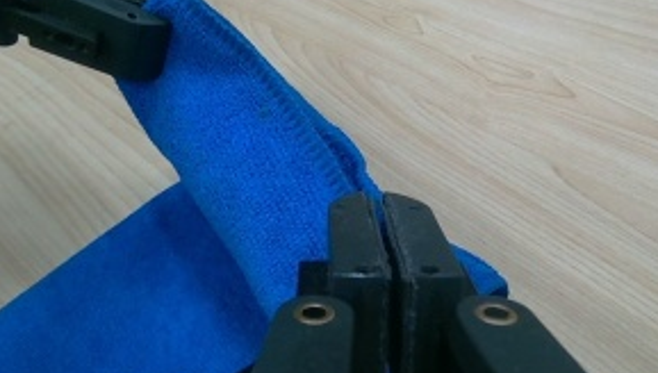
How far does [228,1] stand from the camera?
36.6 cm

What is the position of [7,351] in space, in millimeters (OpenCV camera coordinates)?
(-133, 69, 203)

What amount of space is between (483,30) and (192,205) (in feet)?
0.66

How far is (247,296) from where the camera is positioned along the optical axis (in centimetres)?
20.6

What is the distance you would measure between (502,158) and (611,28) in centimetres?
12.4

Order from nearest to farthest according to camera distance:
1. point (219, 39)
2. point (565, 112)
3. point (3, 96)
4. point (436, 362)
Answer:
point (436, 362) < point (219, 39) < point (565, 112) < point (3, 96)

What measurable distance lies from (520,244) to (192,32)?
15.2cm

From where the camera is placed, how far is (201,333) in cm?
20.0

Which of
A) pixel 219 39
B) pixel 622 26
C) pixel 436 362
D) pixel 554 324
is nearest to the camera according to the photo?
pixel 436 362

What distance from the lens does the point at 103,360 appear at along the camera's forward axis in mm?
197

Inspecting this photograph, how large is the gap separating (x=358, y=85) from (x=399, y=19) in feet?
0.22

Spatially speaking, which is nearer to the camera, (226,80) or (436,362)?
(436,362)

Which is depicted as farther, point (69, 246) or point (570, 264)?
point (69, 246)

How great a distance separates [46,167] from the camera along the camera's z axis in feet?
0.91

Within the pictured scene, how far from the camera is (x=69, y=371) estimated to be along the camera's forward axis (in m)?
0.20

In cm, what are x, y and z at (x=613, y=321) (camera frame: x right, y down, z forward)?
(10.6, 5.1, 18.1)

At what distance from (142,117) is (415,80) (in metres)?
0.16

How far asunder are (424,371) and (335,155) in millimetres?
61

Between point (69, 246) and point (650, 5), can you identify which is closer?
point (69, 246)

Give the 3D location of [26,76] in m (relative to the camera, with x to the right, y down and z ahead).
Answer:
(-0.206, -0.075, 0.339)

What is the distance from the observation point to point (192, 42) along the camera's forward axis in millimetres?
155

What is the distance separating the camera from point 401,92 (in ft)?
0.91

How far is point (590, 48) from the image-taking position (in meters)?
0.28
